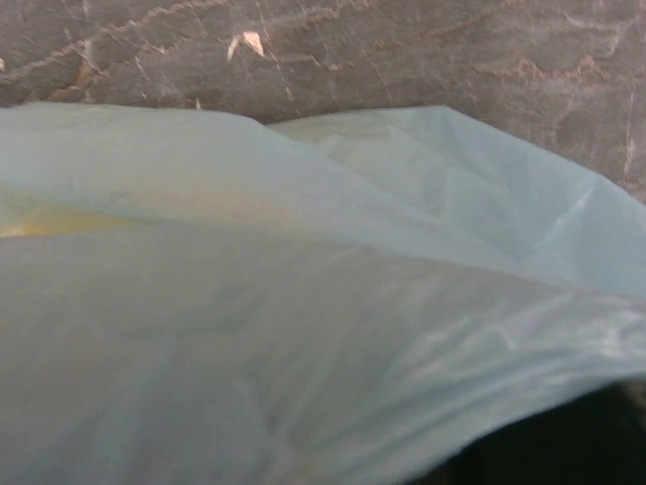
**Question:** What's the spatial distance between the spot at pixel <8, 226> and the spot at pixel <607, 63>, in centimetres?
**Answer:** 20.4 centimetres

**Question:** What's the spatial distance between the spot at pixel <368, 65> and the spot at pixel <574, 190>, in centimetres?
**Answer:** 8.6 centimetres

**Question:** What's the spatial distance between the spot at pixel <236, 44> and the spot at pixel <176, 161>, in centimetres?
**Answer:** 4.2 centimetres

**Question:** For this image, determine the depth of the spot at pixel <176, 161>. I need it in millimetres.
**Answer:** 128 millimetres

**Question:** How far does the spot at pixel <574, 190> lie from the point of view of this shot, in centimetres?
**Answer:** 15.7 centimetres

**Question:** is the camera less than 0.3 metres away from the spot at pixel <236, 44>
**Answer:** yes

